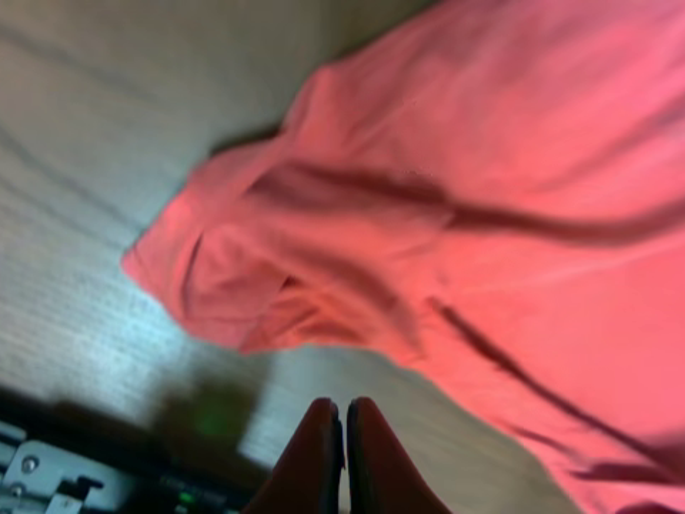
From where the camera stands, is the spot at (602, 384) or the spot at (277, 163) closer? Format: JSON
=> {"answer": "spot at (277, 163)"}
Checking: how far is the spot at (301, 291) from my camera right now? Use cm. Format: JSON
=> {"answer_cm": 27.8}
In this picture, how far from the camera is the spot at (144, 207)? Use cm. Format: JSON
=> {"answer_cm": 26.5}
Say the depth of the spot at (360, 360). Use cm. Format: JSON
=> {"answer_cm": 30.7}
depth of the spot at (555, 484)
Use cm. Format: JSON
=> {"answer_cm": 35.7}
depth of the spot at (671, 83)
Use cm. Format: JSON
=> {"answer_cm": 27.3}
